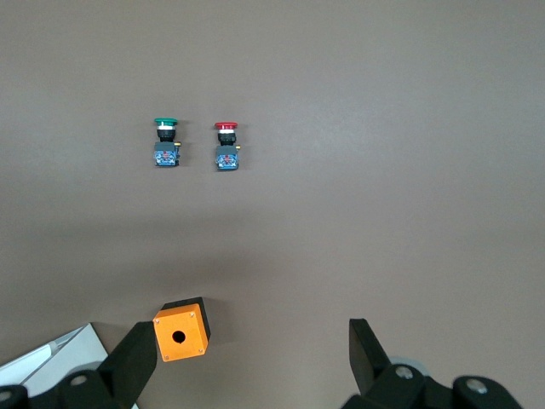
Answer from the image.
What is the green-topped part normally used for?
Switching an electrical circuit

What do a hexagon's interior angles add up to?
720 degrees

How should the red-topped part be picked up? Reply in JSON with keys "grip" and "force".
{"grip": "pinch the sides of the body, not the cap", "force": "gentle"}

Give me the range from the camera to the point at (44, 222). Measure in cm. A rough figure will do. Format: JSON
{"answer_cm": 58}

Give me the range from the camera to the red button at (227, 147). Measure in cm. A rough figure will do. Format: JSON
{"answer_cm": 54}

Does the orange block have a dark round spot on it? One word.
Yes

